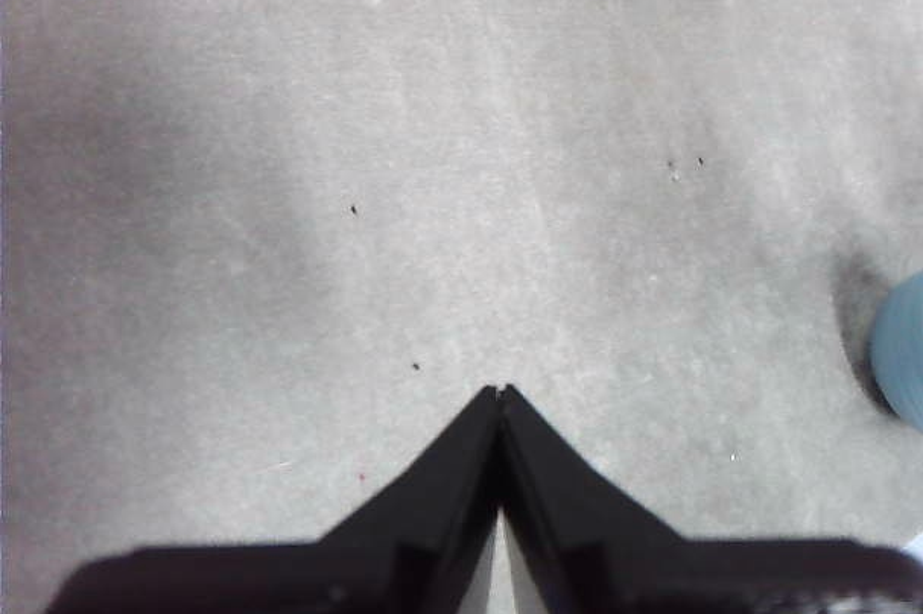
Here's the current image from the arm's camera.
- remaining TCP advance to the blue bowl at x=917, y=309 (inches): 10.1
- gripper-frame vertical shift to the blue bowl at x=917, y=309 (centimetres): down: 8.9
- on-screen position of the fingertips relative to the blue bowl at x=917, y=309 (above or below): below
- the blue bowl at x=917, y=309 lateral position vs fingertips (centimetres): right: 23.7
